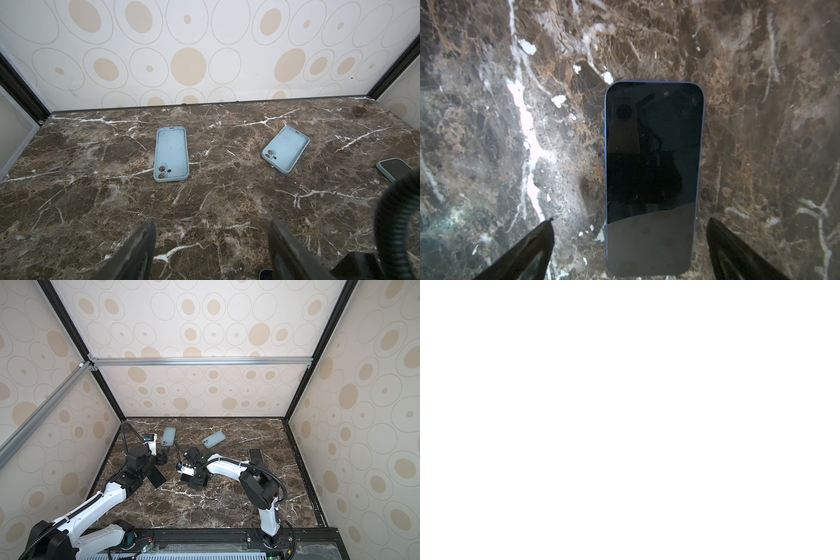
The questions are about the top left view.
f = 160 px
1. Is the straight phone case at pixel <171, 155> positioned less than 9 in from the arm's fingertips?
Nope.
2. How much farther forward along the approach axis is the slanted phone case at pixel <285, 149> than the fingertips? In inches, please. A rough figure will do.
Roughly 11 in.
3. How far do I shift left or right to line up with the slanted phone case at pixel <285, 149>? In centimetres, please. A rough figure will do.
Right 20 cm.
